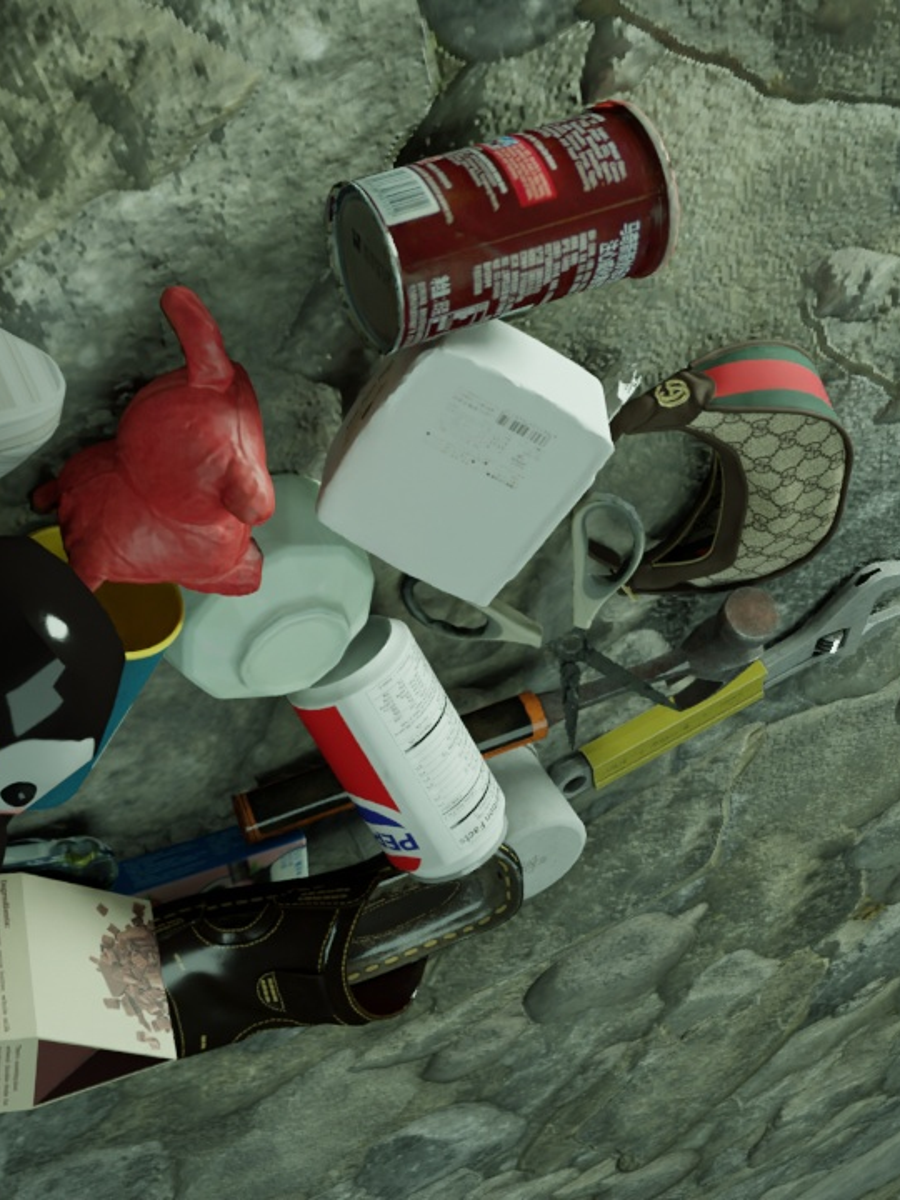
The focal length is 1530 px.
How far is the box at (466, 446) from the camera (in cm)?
69.8
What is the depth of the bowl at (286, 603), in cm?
71.5
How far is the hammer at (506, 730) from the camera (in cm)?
88.3
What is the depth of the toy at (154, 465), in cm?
60.9
